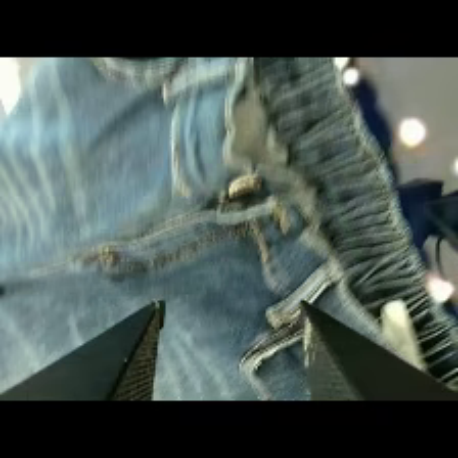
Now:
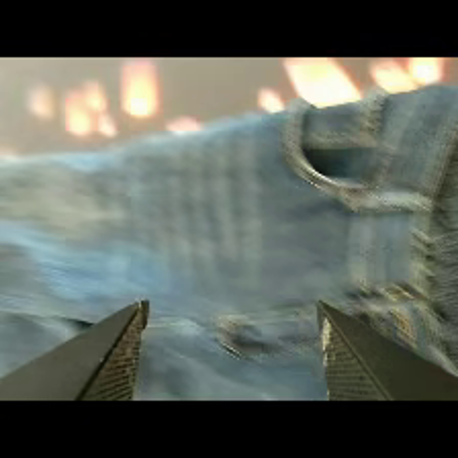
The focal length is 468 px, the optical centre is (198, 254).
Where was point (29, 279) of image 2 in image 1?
out of view
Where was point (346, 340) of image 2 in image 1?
on the gripper
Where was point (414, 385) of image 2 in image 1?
on the gripper
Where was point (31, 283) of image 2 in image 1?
out of view
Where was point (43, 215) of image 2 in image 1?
out of view
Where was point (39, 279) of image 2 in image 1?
out of view
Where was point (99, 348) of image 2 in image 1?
on the gripper
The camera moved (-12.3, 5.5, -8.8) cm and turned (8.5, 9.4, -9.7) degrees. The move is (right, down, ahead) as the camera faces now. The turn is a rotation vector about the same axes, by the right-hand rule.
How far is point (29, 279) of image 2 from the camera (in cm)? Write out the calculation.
Same point in image 1: out of view, so can't triangulate
Estimated depth ≈ 48.0 cm
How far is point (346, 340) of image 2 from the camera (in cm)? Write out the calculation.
Same point in image 1: it moves with the camera, so can't triangulate
Estimated depth ≈ 14.5 cm
